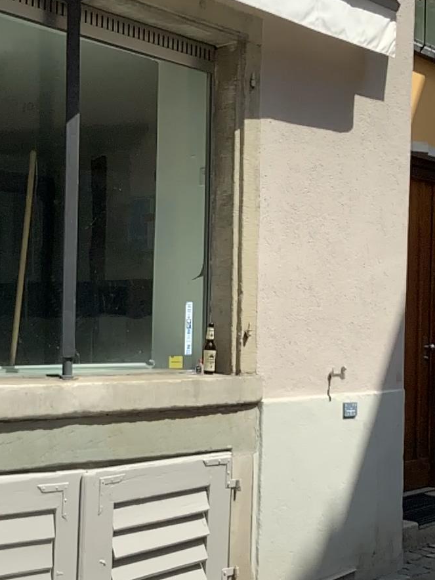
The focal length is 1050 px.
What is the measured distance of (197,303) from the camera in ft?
16.1

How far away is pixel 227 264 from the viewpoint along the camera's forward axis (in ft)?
15.8

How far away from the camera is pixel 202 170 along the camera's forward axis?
4883 mm

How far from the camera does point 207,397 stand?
4606 millimetres

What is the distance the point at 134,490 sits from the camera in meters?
4.27

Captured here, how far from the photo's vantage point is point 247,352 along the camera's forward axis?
192 inches

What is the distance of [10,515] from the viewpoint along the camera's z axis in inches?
150

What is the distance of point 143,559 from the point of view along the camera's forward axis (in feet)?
14.2

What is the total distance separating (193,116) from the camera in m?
4.92
